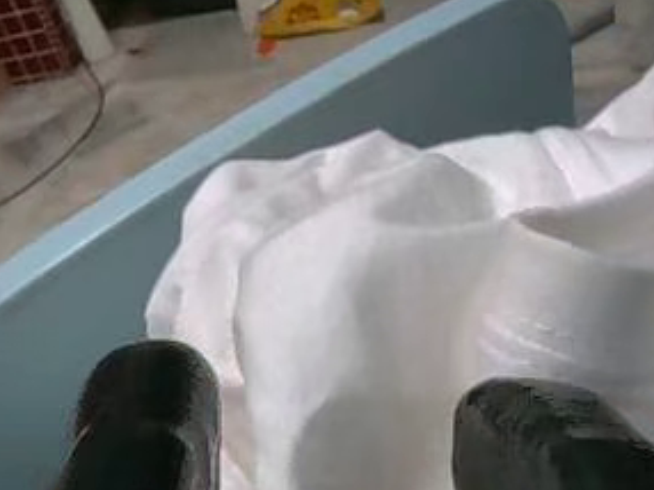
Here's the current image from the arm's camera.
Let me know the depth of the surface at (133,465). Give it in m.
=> 0.07 m or so.
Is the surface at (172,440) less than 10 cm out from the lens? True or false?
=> true
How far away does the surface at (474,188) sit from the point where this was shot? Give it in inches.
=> Approximately 7 in.
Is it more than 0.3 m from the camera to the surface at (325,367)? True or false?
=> false
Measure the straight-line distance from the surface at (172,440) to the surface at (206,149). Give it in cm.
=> They're about 31 cm apart.
